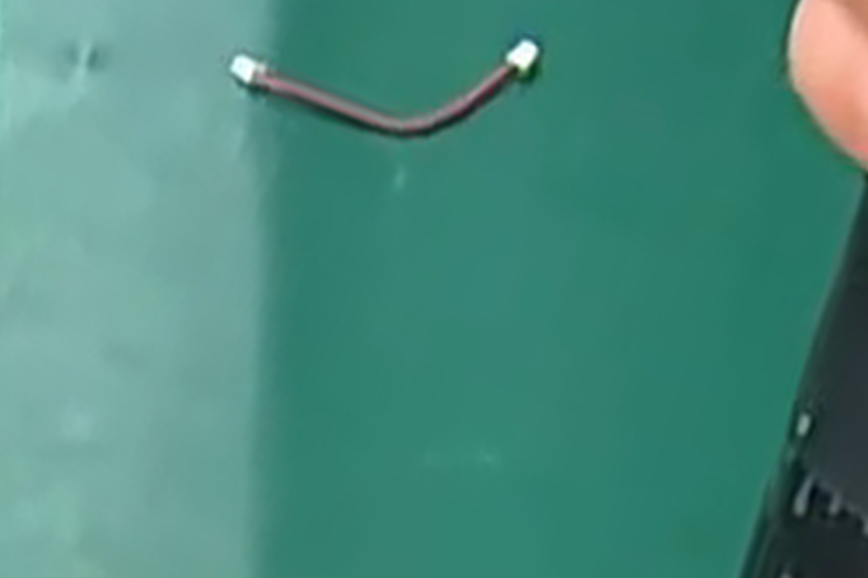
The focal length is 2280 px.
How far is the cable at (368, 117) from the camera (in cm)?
38.9
